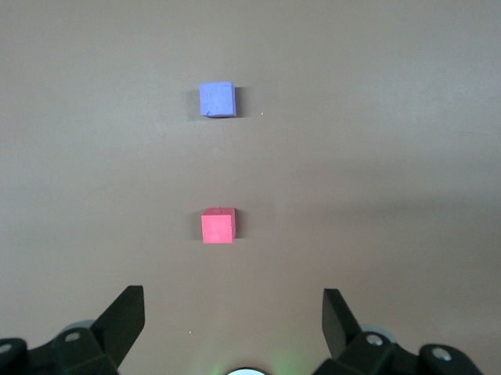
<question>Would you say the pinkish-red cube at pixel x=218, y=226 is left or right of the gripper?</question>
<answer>left</answer>
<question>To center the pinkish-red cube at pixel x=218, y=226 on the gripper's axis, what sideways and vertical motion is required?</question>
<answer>58 mm to the left and 48 mm down</answer>
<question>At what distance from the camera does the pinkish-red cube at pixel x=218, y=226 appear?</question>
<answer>604 mm</answer>
